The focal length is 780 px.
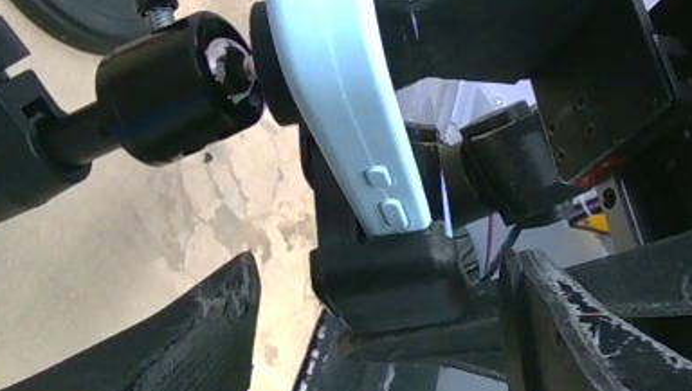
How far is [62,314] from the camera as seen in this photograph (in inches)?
14.00

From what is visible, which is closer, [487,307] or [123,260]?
[487,307]

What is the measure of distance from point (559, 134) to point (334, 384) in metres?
0.290

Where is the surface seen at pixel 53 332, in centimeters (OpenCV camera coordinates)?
(-12.3, 5.7, 35.0)

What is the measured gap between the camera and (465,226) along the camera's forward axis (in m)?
0.597

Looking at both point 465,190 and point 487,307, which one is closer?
point 487,307

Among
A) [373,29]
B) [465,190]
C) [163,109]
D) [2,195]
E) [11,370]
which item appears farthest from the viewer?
[465,190]

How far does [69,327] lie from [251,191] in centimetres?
15.5

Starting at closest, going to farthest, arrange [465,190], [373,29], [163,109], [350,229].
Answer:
[373,29]
[350,229]
[163,109]
[465,190]

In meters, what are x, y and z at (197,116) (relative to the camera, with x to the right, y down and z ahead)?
(-0.029, -0.016, 0.156)

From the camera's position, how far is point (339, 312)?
5.45 inches

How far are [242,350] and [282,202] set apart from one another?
14.61 inches

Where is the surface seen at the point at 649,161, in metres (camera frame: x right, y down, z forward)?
(0.085, -0.009, 0.208)

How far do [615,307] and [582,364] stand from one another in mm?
66

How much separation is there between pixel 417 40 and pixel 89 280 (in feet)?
0.756

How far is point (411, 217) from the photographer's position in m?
0.124

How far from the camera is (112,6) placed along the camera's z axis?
42.0cm

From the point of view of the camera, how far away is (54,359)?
0.347m

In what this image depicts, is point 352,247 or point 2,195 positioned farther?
point 2,195

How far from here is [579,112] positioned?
0.722 feet

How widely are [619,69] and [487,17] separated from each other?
0.039 meters

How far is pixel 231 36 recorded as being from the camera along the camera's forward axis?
0.160 metres

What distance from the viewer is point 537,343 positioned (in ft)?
0.418
